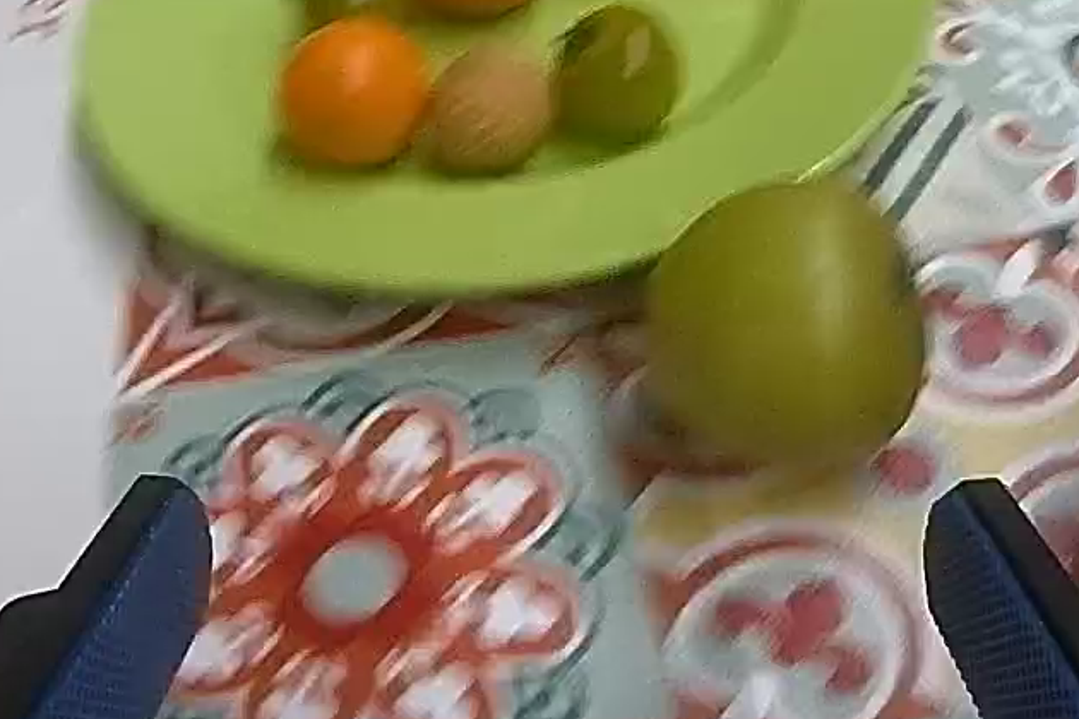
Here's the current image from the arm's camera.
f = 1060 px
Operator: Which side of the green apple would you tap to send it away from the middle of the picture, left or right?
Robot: left
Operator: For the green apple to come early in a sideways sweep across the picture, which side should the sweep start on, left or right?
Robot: right
